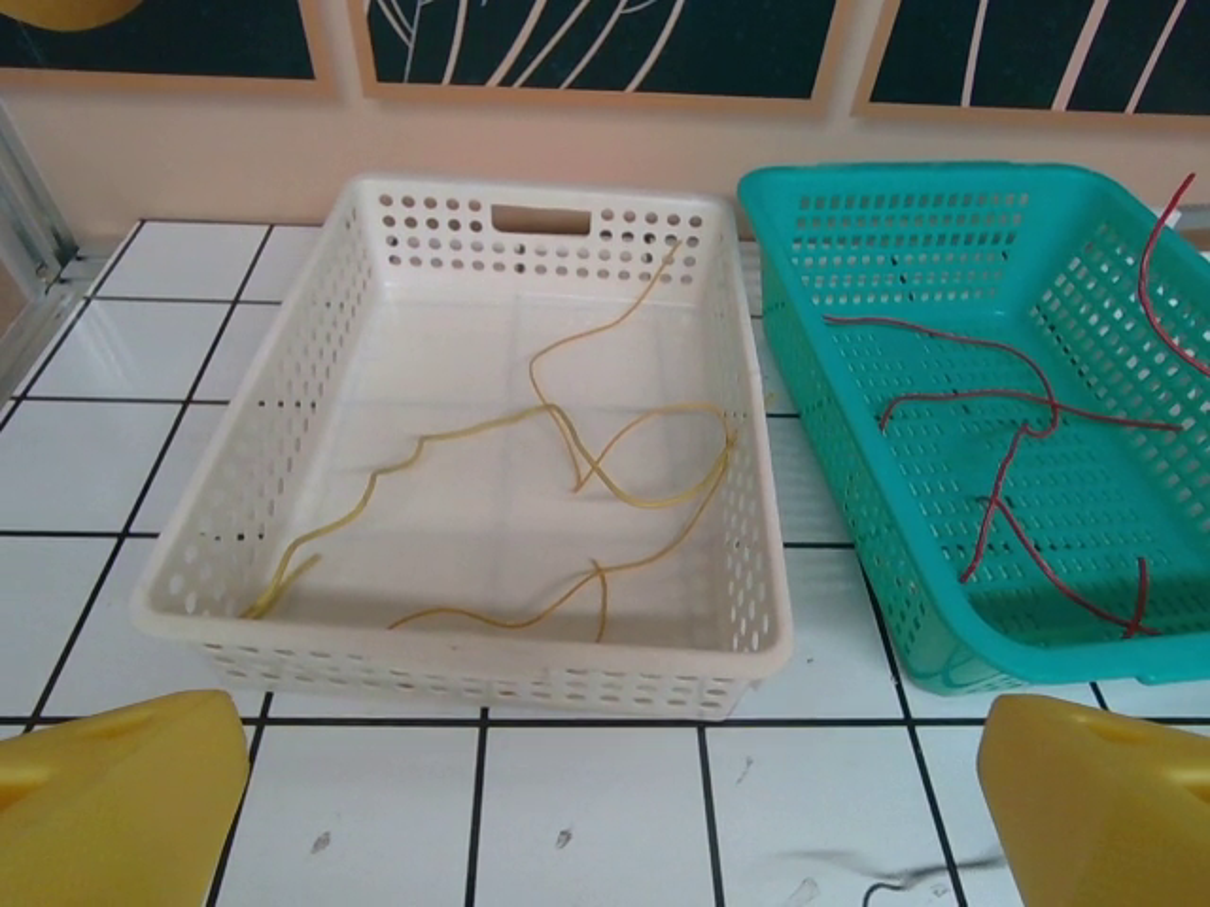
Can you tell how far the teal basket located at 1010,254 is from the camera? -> The range from the camera to the teal basket located at 1010,254 is 53.1 centimetres.
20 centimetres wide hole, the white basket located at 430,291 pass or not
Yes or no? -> No
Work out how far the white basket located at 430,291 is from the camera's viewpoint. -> From the viewpoint of this photo, the white basket located at 430,291 is 53.7 centimetres away.
